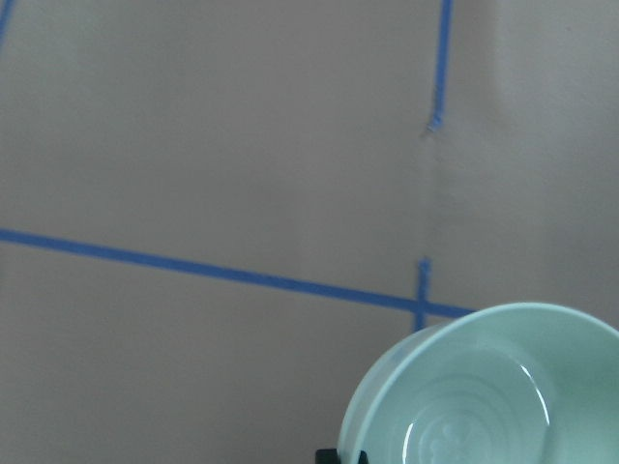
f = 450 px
The distance between the lens and the spot at pixel (x=49, y=366) is 34.4 centimeters.
The depth at the spot at pixel (x=63, y=197) is 37.1 centimeters.
Measured from the camera, the spot at pixel (x=63, y=313) is 35.2 centimeters away.
The spot at pixel (x=259, y=89) appears at a camera distance of 39.7 centimeters.
The z-distance from the camera to the spot at pixel (x=360, y=83) is 40.2 centimeters.
Along the camera's viewing axis, the spot at pixel (x=526, y=255) is 37.8 centimeters out.
